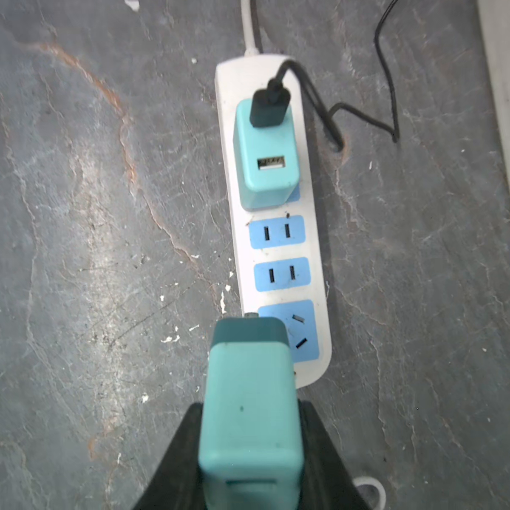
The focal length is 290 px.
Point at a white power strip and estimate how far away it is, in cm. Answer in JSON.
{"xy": [244, 73], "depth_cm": 17.4}
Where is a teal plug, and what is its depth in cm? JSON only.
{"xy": [250, 452], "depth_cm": 6.8}
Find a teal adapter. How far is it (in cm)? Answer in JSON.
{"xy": [267, 160], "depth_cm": 13.1}
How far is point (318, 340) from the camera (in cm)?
17.2
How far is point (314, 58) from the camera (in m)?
0.207
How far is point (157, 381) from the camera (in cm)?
19.2
